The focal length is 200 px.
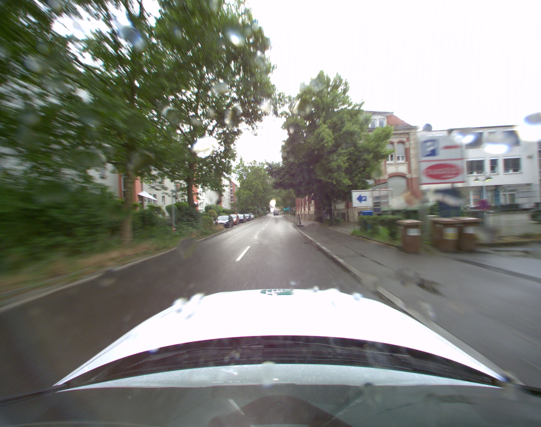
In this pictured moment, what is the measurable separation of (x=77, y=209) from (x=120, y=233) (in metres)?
2.49

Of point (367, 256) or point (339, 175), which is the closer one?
point (367, 256)

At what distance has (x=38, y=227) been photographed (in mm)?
5553

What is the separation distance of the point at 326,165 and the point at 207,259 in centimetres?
1147

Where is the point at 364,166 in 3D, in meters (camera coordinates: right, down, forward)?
(7.32, -3.73, 16.51)

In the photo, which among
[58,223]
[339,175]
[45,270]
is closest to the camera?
[45,270]

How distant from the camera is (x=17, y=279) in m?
4.33

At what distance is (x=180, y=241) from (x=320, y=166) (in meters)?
11.8

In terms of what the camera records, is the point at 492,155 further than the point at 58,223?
Yes

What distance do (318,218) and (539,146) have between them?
28.9 meters

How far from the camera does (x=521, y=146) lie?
916 inches

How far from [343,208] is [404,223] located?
56.6ft

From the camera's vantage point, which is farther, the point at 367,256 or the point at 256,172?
the point at 256,172

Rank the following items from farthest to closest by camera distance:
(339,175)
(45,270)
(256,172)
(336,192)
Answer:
(256,172) > (336,192) > (339,175) > (45,270)

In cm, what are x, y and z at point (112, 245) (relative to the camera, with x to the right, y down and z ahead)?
(-643, 130, 803)

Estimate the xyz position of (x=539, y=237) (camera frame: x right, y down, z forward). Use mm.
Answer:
(9269, 885, 7082)

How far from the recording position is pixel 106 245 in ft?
25.4

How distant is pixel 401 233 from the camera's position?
6795 millimetres

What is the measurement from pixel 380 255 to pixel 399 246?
1.03 metres

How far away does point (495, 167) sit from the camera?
23.6m

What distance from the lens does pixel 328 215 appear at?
744 inches

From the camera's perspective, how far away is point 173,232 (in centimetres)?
1160

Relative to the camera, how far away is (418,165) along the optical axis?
682 cm
